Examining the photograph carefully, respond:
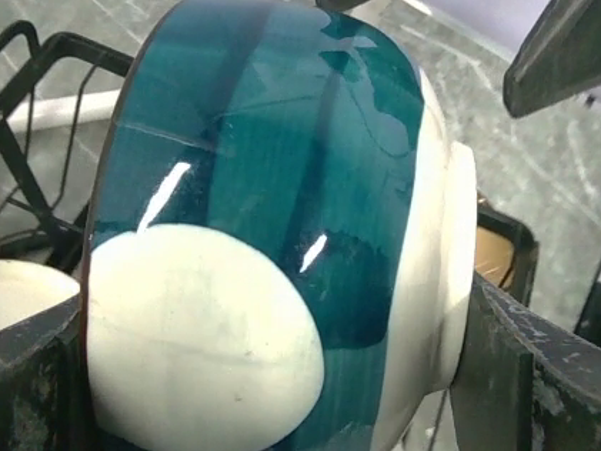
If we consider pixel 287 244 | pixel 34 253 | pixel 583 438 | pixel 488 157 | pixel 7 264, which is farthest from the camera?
pixel 488 157

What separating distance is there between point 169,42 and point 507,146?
1.973ft

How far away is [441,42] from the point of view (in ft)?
2.323

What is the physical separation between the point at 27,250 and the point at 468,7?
57.9 centimetres

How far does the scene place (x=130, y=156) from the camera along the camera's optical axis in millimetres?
95

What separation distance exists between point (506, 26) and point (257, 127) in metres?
0.737

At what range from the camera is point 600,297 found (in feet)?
1.865

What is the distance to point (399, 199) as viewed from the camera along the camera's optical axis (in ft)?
0.324

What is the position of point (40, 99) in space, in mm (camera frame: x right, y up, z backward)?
(-246, 120, -589)

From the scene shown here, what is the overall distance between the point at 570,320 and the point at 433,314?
51.4 cm

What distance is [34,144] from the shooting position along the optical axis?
0.567 meters

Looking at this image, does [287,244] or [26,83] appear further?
[26,83]

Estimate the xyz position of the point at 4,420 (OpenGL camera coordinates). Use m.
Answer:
(-0.035, -0.023, -0.076)

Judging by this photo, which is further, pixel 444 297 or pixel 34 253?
pixel 34 253

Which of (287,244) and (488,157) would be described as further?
(488,157)

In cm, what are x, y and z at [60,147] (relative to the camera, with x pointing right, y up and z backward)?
(-21.9, 7.2, -57.0)

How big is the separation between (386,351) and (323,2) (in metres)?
0.152

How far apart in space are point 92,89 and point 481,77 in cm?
42.2

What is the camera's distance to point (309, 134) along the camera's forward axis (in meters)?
0.096

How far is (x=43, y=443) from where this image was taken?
86mm

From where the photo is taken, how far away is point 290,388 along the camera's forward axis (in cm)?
9.6

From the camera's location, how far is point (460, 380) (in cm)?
12.0

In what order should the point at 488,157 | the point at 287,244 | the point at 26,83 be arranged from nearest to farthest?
the point at 287,244 < the point at 26,83 < the point at 488,157
